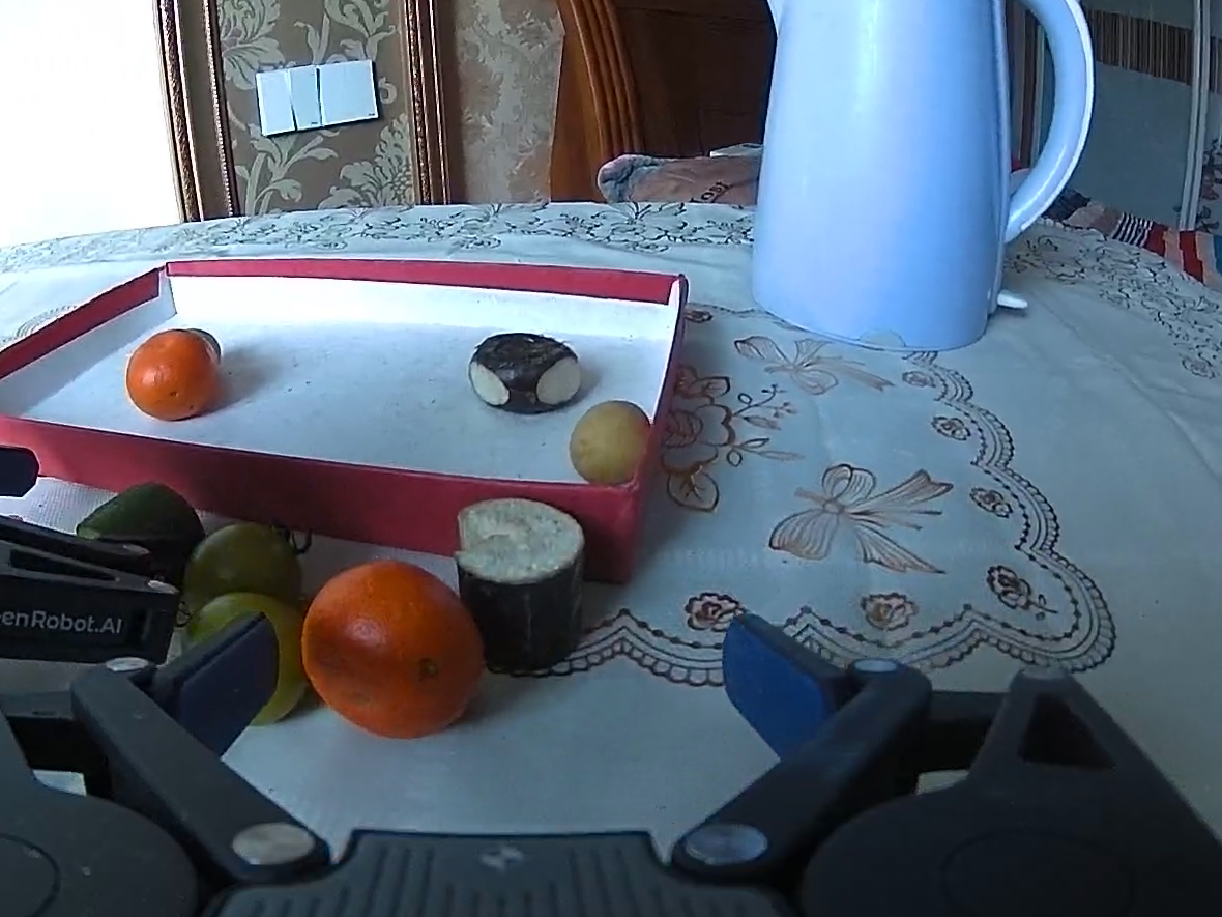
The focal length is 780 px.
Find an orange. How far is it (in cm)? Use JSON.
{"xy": [394, 646], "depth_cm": 16.1}
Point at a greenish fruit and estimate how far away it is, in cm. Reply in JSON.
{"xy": [243, 556], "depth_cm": 20.2}
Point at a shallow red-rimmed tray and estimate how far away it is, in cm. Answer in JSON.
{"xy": [347, 426], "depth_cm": 31.6}
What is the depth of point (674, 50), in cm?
123.5
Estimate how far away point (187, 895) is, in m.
0.048
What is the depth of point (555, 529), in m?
0.199
